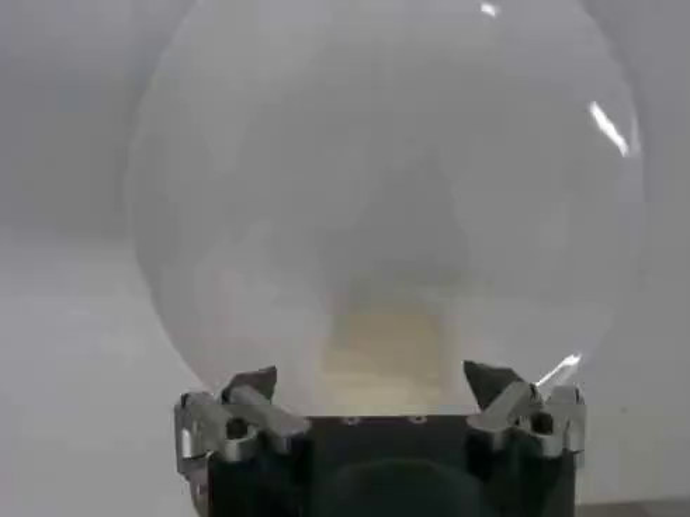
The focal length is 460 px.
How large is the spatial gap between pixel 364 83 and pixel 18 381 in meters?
0.262

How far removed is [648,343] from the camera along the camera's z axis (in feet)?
1.091

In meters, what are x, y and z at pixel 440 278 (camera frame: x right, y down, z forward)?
(0.062, 0.013, 0.295)

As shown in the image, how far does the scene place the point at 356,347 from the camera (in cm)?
28.9

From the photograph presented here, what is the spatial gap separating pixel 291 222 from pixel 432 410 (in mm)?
154

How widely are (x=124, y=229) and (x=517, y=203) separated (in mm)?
241

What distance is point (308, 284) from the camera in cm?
28.0

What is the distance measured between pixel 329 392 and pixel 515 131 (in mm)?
203

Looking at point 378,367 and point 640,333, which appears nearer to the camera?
point 378,367

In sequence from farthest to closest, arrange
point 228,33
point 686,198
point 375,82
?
point 686,198 → point 375,82 → point 228,33

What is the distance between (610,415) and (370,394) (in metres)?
0.189

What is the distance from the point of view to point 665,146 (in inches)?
12.39

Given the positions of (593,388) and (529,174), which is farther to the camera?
(593,388)

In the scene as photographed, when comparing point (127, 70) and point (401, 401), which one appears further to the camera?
point (401, 401)

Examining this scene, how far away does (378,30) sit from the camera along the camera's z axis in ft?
0.862

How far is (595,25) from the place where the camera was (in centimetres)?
26.7

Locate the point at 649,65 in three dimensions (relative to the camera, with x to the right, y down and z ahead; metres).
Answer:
(0.206, -0.131, 0.305)

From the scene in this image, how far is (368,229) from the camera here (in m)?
0.283

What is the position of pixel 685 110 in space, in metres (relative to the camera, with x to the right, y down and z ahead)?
(0.237, -0.103, 0.314)

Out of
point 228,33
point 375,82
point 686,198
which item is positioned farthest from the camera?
point 686,198

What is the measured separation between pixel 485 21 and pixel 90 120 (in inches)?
9.10

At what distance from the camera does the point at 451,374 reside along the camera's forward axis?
0.301 meters

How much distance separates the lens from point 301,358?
0.933 ft
